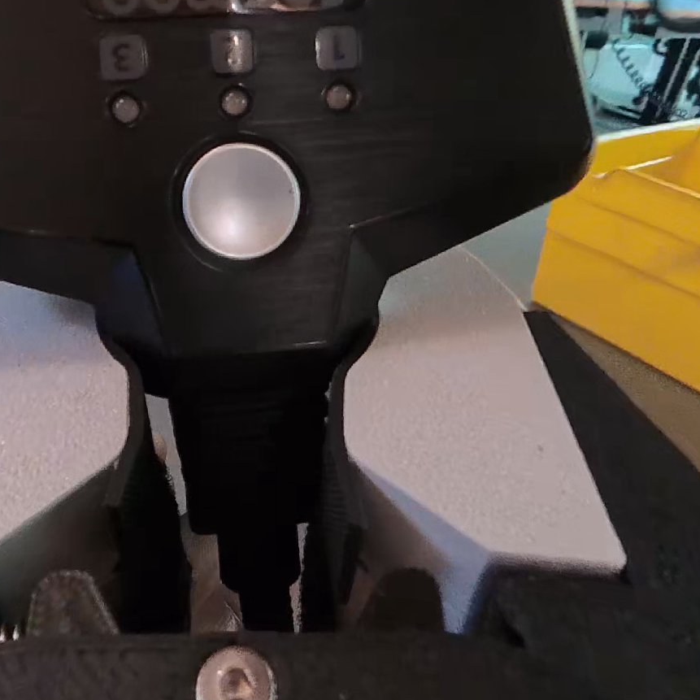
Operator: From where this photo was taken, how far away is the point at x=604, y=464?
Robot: It's roughly 8.0 cm from the lens.
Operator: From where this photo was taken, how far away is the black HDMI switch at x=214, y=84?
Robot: It's roughly 7.4 cm from the lens.
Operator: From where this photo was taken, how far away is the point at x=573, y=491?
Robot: It's roughly 7.6 cm from the lens.
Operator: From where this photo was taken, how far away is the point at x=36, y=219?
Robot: It's roughly 7.2 cm from the lens.
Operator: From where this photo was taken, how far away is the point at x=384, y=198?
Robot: It's roughly 8.3 cm from the lens.
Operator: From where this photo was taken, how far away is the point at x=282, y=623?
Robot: It's roughly 11.3 cm from the lens.
